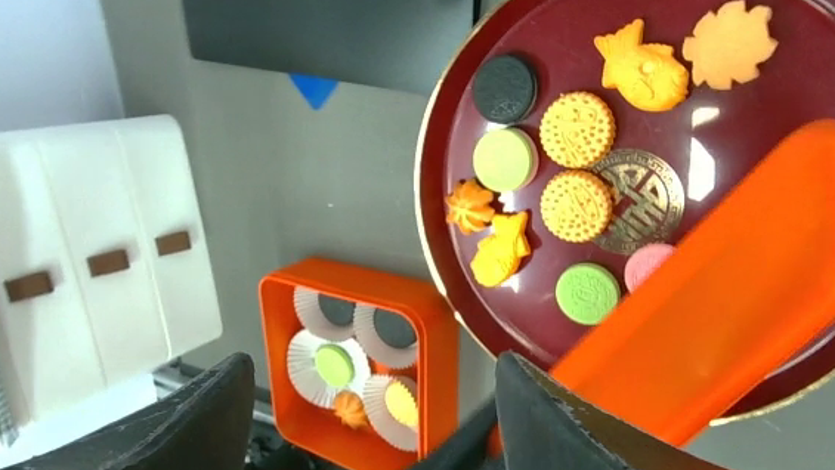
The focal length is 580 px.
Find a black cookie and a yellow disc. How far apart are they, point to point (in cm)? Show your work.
Black cookie: pixel (504, 80), depth: about 39.0 cm
Yellow disc: pixel (577, 127), depth: about 37.2 cm
Difference across the image: about 5.7 cm
Depth difference = 39.0 - 37.2 = 1.8 cm
Distance = sqrt(difference across the image^2 + depth difference^2) = sqrt(5.7^2 + 1.8^2) = 6.0 cm
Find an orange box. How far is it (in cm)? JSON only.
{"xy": [308, 426], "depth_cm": 61.6}
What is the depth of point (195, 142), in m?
0.631
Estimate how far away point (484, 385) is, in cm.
50.1
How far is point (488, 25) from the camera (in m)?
0.377
